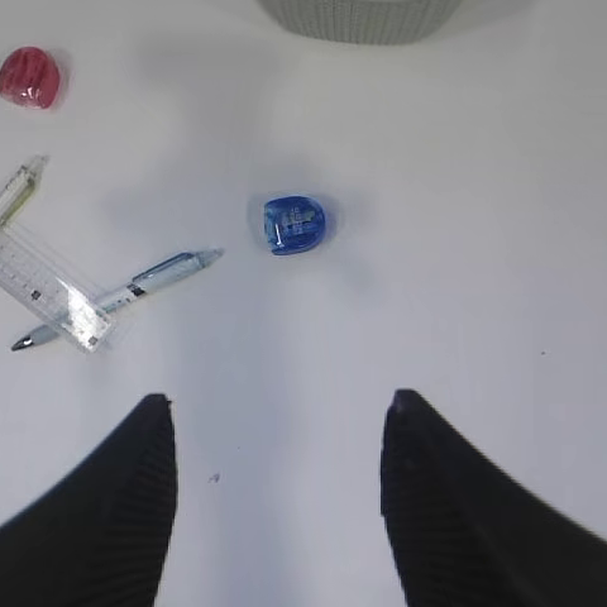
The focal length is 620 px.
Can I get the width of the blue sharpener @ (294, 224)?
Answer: Approx. 1.6 inches.
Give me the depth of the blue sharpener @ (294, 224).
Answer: Approx. 15.9 inches.
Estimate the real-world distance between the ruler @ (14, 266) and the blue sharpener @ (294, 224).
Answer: Approx. 7.7 inches.
